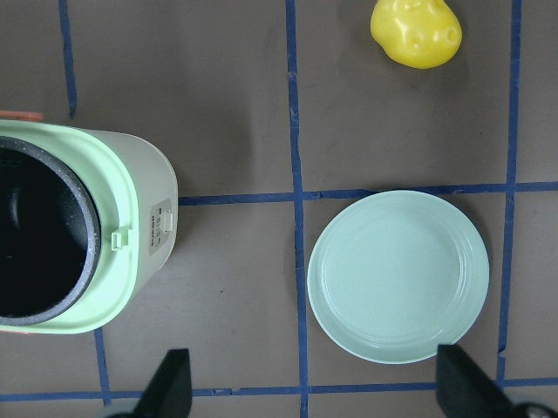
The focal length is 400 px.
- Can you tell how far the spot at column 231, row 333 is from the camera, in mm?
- 486 millimeters
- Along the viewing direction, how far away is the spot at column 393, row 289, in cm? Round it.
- 47 centimeters
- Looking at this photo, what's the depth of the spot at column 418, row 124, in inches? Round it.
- 17 inches
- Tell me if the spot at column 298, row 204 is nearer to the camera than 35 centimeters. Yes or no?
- no
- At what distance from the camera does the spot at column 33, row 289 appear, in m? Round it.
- 0.34 meters
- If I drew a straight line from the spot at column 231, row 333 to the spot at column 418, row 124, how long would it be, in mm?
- 325 millimeters
